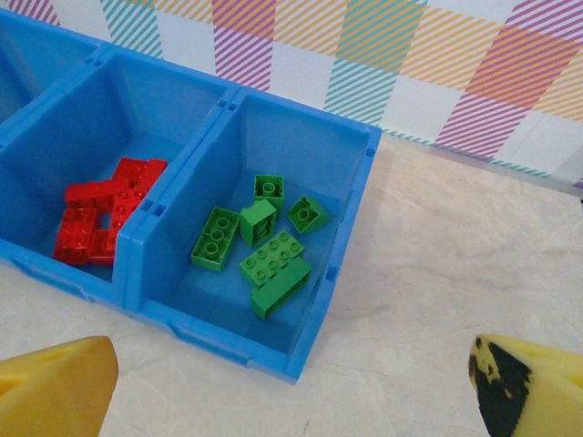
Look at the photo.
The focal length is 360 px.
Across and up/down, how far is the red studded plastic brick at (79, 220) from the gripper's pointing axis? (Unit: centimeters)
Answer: Go 21.6 centimeters to the left and 9.0 centimeters down.
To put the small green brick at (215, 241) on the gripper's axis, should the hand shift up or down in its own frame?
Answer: To aim directly at the small green brick at (215, 241), the end effector must shift, in its own frame, down.
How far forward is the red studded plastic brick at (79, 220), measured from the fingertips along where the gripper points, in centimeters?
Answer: Estimated 25.9 centimeters.
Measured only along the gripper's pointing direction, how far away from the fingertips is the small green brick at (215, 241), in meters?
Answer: Estimated 0.252 meters.
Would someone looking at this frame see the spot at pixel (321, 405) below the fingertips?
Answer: Yes.
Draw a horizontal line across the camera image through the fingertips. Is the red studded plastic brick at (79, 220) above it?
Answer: Yes.
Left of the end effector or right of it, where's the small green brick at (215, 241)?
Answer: Easy: left.
